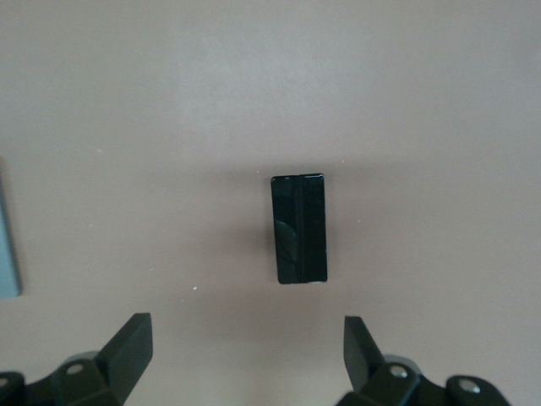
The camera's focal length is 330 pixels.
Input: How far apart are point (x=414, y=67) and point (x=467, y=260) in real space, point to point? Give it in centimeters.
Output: About 28.2 cm
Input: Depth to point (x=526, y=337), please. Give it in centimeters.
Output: About 50.1 cm
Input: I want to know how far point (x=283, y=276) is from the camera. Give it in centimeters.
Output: About 47.0 cm
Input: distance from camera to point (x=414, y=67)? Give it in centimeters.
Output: About 40.7 cm
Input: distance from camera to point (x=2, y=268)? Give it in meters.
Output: About 0.467 m
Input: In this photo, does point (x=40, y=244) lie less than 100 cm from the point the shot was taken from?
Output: Yes
